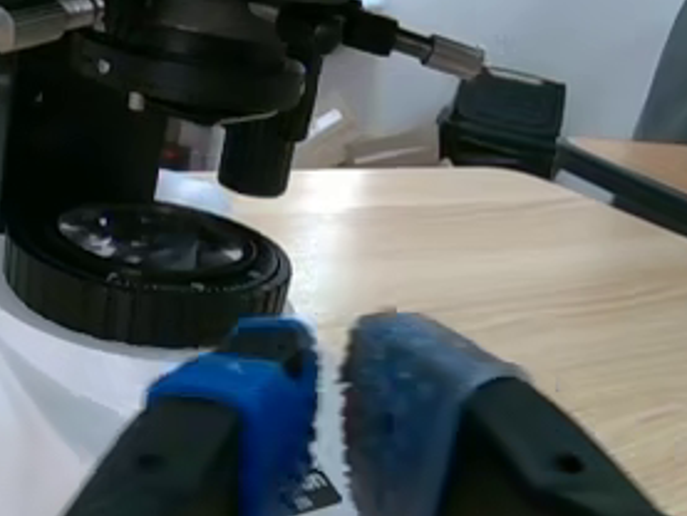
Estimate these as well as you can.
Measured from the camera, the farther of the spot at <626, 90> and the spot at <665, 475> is the spot at <626, 90>.
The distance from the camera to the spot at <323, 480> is 193 millimeters.
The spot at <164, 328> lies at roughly 193 millimeters from the camera.
